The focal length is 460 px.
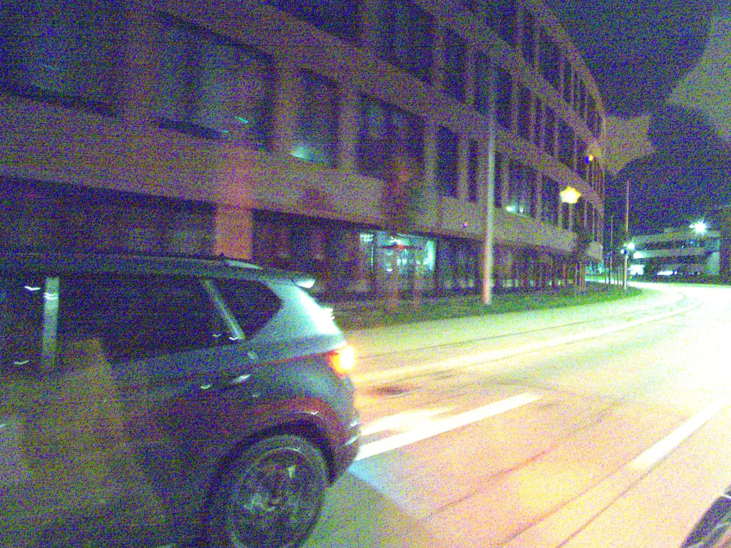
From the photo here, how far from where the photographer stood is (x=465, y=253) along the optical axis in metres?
24.4

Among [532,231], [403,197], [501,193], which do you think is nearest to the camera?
[403,197]

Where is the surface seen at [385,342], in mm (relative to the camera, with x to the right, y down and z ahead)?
(389, 1237, 8625)

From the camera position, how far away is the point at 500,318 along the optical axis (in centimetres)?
1283

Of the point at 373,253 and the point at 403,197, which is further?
the point at 373,253

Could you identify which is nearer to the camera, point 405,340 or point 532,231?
point 405,340

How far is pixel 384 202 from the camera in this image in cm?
1414

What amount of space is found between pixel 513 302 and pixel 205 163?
12.1m

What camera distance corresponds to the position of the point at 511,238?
25076 millimetres

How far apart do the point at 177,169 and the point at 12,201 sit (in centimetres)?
395

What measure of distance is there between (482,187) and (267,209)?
10.9 meters

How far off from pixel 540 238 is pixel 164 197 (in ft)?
70.3

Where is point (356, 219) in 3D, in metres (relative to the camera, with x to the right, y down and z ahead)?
(-0.34, -2.08, 17.83)

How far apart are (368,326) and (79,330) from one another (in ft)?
29.1

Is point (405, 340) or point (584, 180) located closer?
point (405, 340)

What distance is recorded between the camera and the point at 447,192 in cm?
1985

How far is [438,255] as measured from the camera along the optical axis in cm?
2237

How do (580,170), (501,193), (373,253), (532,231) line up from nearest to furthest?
(373,253) < (501,193) < (532,231) < (580,170)

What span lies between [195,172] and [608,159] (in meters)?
47.8

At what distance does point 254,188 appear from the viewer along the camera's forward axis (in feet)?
43.1

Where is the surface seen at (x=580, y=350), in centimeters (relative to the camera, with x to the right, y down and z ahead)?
(419, 144, 886)

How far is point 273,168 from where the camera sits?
13.6 metres

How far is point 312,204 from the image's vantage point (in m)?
14.6
